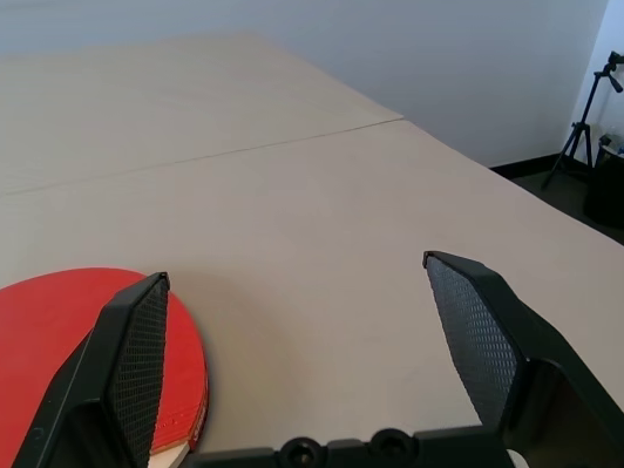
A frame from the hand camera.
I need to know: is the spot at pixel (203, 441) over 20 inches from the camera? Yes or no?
no
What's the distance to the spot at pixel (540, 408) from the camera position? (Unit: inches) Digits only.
3.4
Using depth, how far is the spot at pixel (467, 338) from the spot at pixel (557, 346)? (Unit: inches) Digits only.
1.0
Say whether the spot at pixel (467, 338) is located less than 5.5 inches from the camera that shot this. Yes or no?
yes
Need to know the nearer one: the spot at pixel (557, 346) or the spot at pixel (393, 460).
spot at pixel (393, 460)
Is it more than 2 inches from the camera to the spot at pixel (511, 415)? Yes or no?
yes
